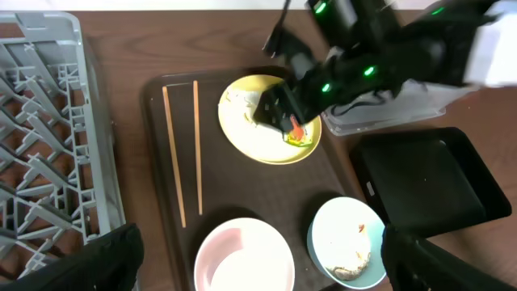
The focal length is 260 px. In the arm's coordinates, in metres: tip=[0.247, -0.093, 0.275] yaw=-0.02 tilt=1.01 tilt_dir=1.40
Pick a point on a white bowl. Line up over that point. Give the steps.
White bowl: at (245, 262)
Spot straight below the gripper: (205, 281)
Offset right in the picture ≈ 0.051 m
Offset up in the picture ≈ 0.024 m
Picture right, in the arm's axes = (cos(yaw), sin(yaw)) = (cos(-0.02), sin(-0.02)) = (1.000, -0.020)
Picture up, in the arm's axes = (-sin(yaw), cos(yaw)) = (0.020, 1.000)
Move = offset right · picture right + offset up · picture up = 0.051 · (1.000, -0.020) + 0.024 · (0.020, 1.000) = (0.051, 0.023) m
New position = tip + move = (0.247, -0.093) + (0.051, 0.023) = (0.298, -0.070) m
Length of the move = √(0.051² + 0.023²) = 0.056 m
Lined up before moving (within 0.02 m)? 0.056 ≥ 0.02, so no
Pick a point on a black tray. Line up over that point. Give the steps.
Black tray: at (277, 194)
Spot straight below the gripper: (205, 281)
Offset right in the picture ≈ 0.100 m
Offset up in the picture ≈ 0.125 m
Picture right, in the arm's axes = (cos(yaw), sin(yaw)) = (cos(-0.02), sin(-0.02)) = (1.000, -0.020)
Picture up, in the arm's axes = (-sin(yaw), cos(yaw)) = (0.020, 1.000)
Move = offset right · picture right + offset up · picture up = 0.100 · (1.000, -0.020) + 0.125 · (0.020, 1.000) = (0.103, 0.123) m
New position = tip + move = (0.247, -0.093) + (0.103, 0.123) = (0.350, 0.030) m
Length of the move = √(0.103² + 0.123²) = 0.160 m
Lined up before moving (within 0.02 m)? 0.160 ≥ 0.02, so no
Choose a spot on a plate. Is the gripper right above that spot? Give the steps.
Plate: at (257, 140)
Spot straight below the gripper: (205, 281)
Offset right in the picture ≈ 0.064 m
Offset up in the picture ≈ 0.215 m
Picture right, in the arm's axes = (cos(yaw), sin(yaw)) = (cos(-0.02), sin(-0.02)) = (1.000, -0.020)
Picture up, in the arm's axes = (-sin(yaw), cos(yaw)) = (0.020, 1.000)
Move = offset right · picture right + offset up · picture up = 0.064 · (1.000, -0.020) + 0.215 · (0.020, 1.000) = (0.068, 0.214) m
New position = tip + move = (0.247, -0.093) + (0.068, 0.214) = (0.315, 0.121) m
Length of the move = √(0.068² + 0.214²) = 0.225 m
Lined up (within 0.02 m)? 0.225 ≥ 0.02, so no
